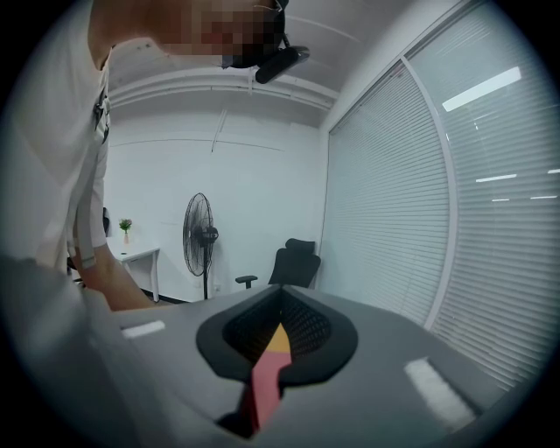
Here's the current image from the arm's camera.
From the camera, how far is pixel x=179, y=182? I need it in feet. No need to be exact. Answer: 4 feet.
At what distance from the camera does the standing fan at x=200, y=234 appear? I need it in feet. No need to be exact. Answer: 4 feet.
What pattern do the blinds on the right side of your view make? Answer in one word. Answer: Stripes
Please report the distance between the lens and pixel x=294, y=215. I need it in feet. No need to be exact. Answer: 5 feet.
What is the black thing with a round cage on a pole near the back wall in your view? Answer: It is a standing fan.
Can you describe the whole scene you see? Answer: I see a white-walled office-like room with a large glass partition and blinds on the right, and a standing fan and a black chair towards the back. A person in a white top leans in on the left, over a grey surface. In front of me is a black, oval, mesh-like object with a pink and yellow piece at its middle.
